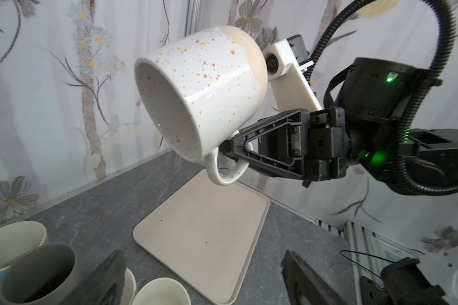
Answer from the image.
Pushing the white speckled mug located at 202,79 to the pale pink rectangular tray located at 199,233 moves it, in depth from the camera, farther
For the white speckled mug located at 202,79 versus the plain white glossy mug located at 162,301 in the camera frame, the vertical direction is up.
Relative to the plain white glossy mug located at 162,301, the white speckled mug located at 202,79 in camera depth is closer.
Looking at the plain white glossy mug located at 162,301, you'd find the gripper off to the right in this shot.
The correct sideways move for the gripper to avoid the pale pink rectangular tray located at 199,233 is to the right.
